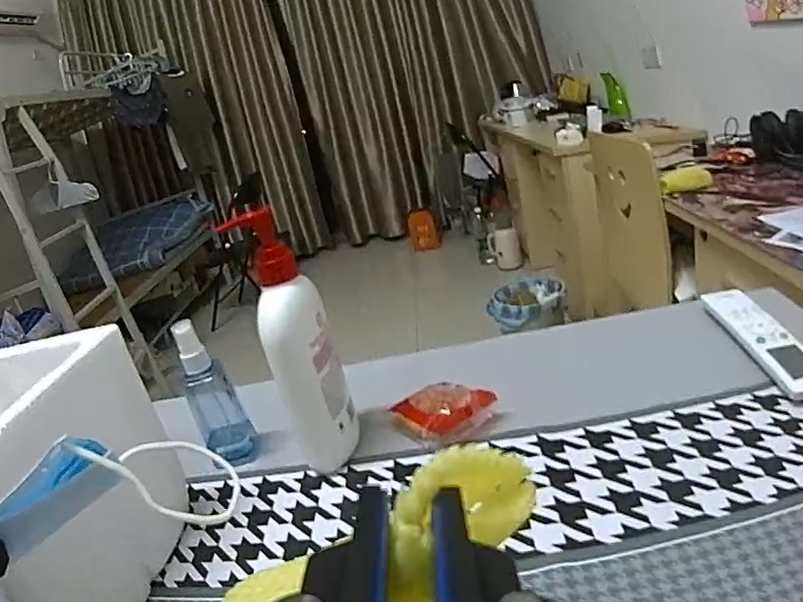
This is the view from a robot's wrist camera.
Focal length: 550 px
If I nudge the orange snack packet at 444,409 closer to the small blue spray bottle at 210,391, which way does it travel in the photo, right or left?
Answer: left
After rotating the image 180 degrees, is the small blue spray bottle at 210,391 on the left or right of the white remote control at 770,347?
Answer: right
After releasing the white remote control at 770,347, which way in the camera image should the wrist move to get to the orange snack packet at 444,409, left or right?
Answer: left
